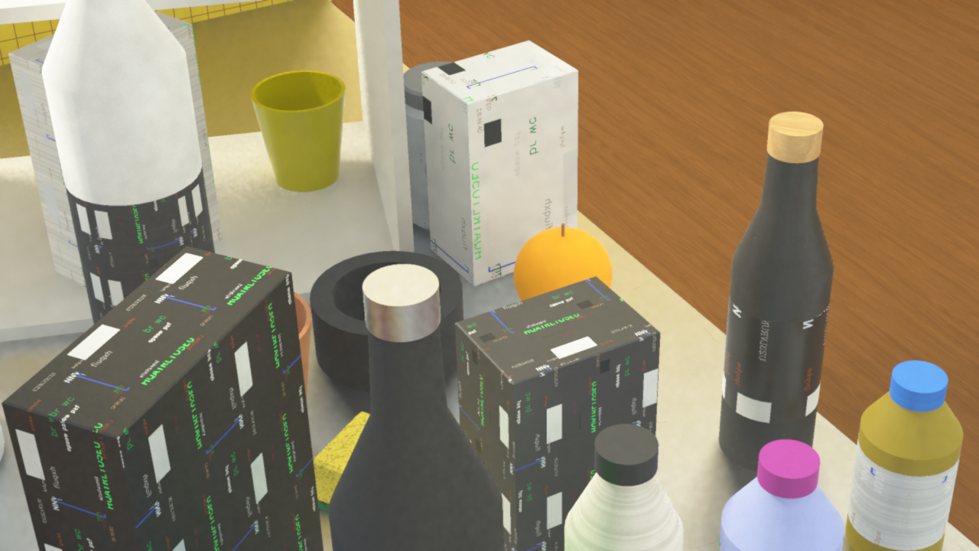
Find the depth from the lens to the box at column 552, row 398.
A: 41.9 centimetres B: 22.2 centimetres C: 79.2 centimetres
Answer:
C
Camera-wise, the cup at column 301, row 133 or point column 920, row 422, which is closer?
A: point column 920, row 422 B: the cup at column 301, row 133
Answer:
A
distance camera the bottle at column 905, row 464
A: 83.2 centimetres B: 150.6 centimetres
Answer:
A
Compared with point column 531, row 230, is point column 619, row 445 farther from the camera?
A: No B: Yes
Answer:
A
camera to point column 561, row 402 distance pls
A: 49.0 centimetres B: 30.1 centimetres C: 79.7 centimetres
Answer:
C
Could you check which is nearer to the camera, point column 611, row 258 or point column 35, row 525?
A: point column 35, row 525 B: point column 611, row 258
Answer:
A
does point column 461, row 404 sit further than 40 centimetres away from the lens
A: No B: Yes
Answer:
B
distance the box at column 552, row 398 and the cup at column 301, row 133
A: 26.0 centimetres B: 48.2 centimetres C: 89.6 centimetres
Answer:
B
